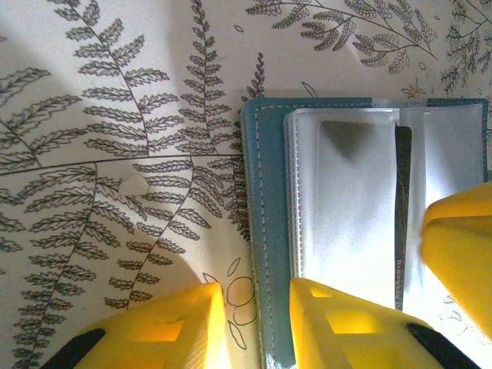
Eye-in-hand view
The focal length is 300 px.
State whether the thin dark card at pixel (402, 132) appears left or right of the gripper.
Right, as far as I can tell.
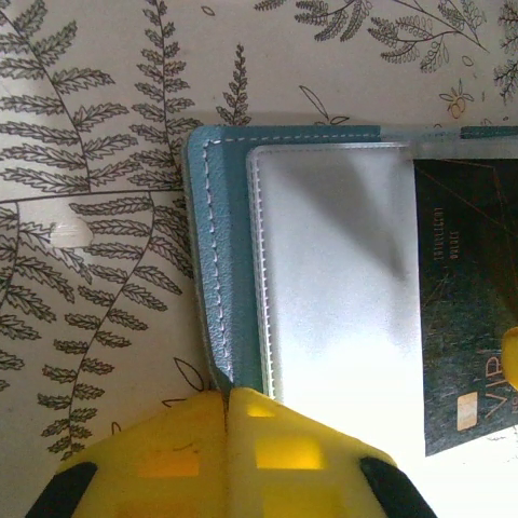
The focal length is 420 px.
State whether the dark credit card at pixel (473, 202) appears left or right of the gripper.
Right, as far as I can tell.
